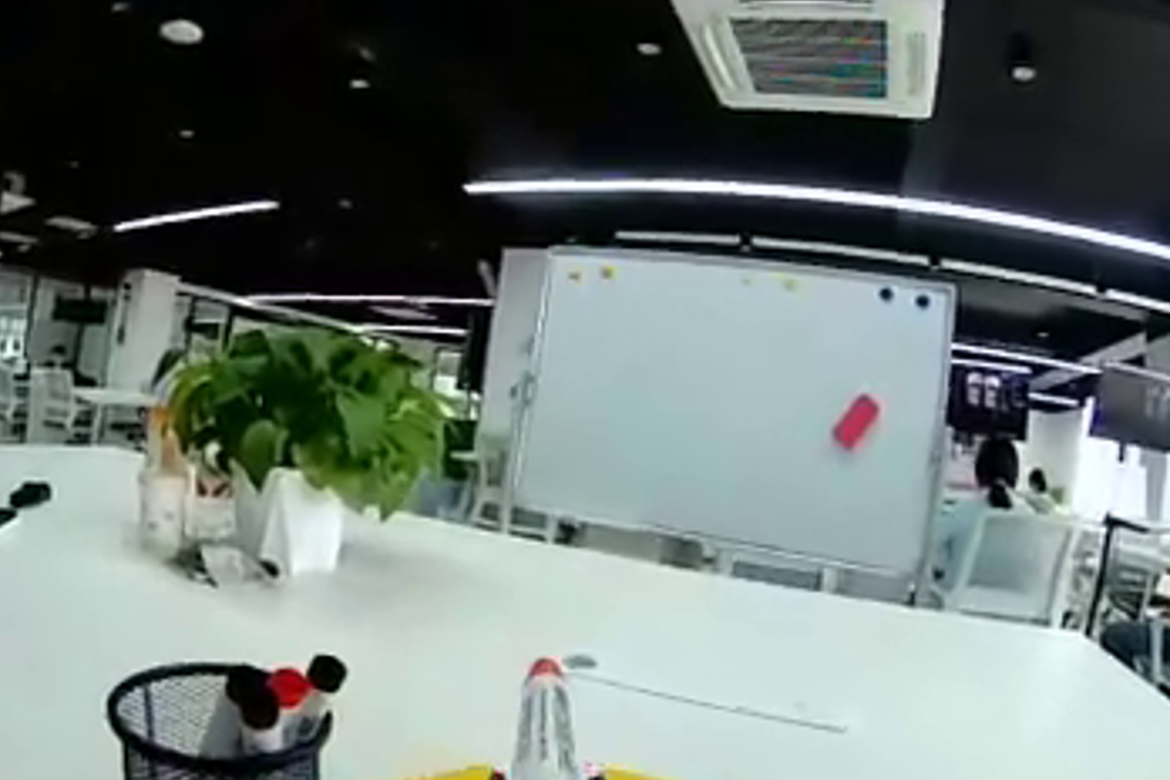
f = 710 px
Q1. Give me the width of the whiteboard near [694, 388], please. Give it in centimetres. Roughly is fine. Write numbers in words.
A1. fifty-nine centimetres

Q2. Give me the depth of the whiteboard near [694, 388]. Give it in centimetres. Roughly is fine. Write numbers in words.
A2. one hundred forty-three centimetres

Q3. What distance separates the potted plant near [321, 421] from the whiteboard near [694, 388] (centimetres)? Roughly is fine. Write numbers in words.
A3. ninety centimetres

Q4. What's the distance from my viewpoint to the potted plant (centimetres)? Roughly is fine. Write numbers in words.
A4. seventy-six centimetres

